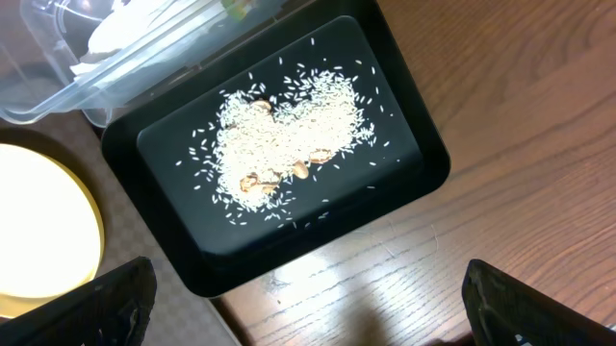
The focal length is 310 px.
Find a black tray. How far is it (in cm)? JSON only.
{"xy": [221, 254], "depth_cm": 33.2}
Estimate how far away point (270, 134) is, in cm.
30.5
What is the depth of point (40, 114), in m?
0.215
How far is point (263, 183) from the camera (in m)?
0.314
